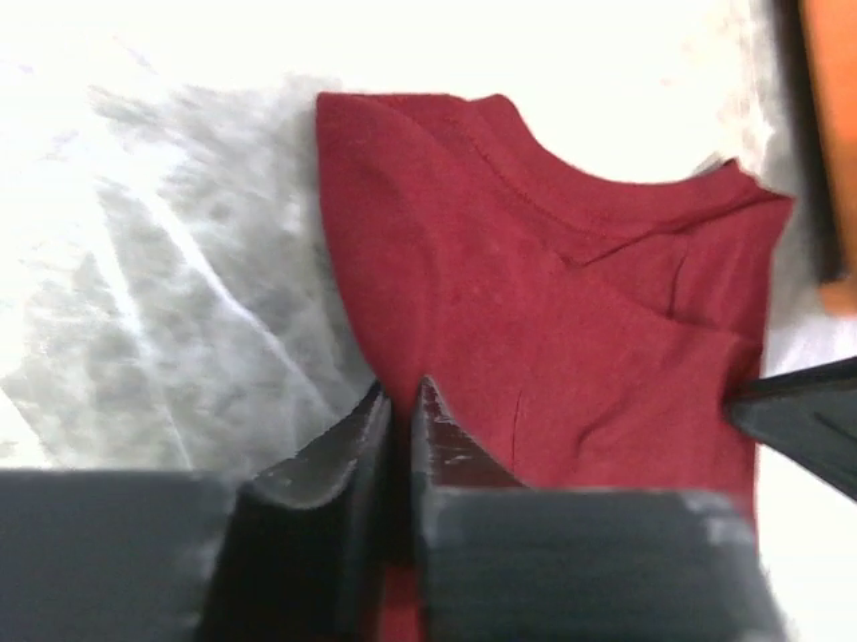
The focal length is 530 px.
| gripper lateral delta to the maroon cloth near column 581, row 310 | Right by 0.064 meters |
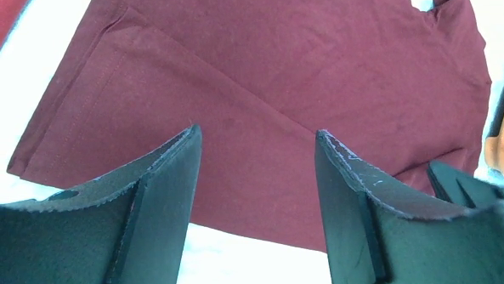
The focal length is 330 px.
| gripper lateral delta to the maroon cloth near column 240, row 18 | Left by 0.024 meters |
